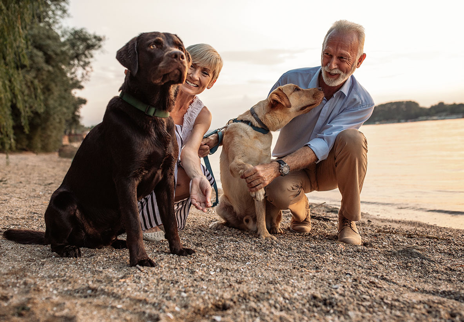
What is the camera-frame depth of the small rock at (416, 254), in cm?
309.6
